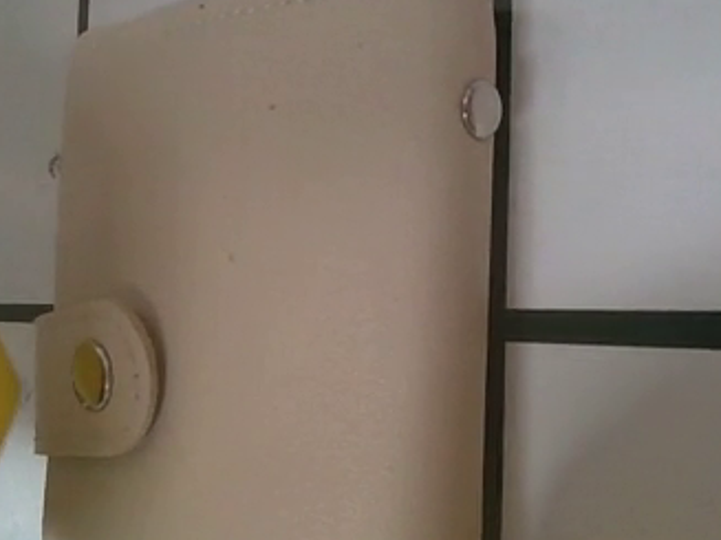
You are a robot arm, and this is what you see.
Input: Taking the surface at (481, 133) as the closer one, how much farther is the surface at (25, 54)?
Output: Approximately 0.094 meters.
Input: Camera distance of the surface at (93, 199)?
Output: Close to 0.135 meters.
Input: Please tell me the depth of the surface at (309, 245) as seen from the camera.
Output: Its depth is about 0.105 meters.
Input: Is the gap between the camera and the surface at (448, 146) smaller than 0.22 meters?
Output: yes
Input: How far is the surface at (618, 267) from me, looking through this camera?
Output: Maybe 0.095 meters.
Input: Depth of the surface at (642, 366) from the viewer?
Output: 0.092 meters, roughly.
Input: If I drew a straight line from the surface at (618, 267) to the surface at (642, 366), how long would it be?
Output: approx 0.011 meters
